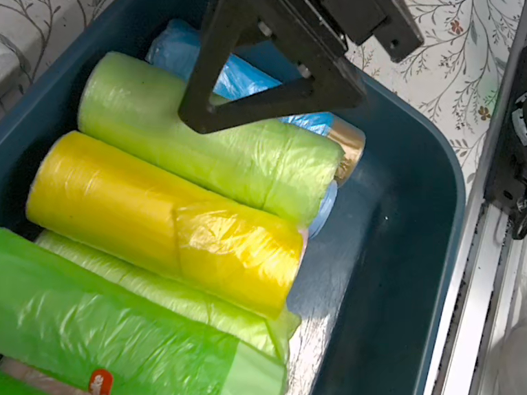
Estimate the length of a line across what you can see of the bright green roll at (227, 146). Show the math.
Physical span ~ 13.0 cm
Endpoints: (86, 87), (326, 189)
Span in pixels = sqrt((326 - 86)**2 + (189 - 87)**2) = 261 px
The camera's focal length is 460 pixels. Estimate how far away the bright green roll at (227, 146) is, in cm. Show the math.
Depth = focal length * physical span / span in pixels = 460 * 13.0 / 261 = 22.9 cm
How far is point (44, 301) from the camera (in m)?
0.19
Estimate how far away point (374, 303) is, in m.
0.32
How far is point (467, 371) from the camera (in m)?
0.35
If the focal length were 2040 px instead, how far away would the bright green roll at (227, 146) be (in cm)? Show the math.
Depth = focal length * physical span / span in pixels = 2040 * 13.0 / 261 = 101.6 cm
